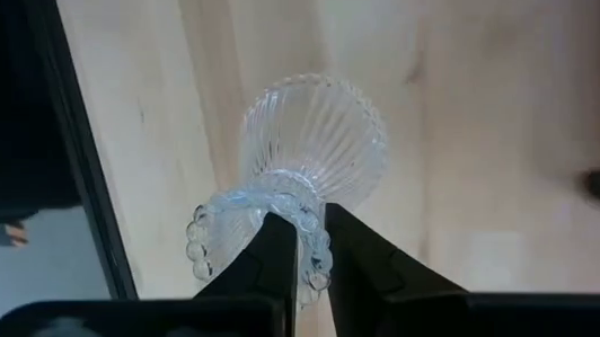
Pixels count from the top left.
[INFO] range to the point at (15, 319) (centimetres): 3.3
[INFO] true distance the point at (405, 0) to the point at (139, 62) (centimetres): 13.6
[INFO] Distance (the point at (78, 178), the point at (232, 141)) (centimetres): 10.2
[INFO] depth at the point at (139, 62) (centimetres): 19.1
[INFO] which nearer the point at (78, 178) vs the point at (494, 78): point at (494, 78)
[INFO] real distance the point at (56, 28) to the point at (494, 78) (centimetres): 22.4
[INFO] depth at the point at (232, 141) (centimetres): 19.6
